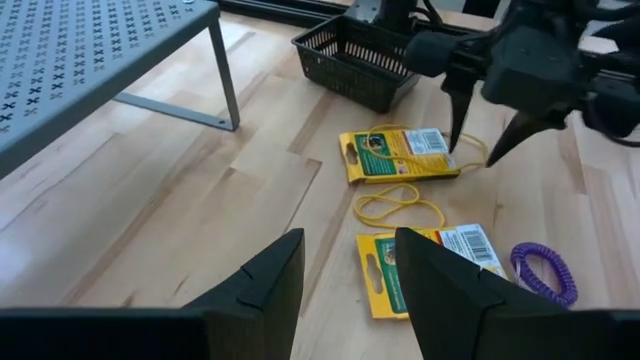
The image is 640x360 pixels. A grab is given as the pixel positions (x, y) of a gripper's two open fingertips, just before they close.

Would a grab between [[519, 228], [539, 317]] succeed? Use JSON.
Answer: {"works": true}

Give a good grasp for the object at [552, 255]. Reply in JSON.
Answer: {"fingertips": [[504, 238], [586, 314]]}

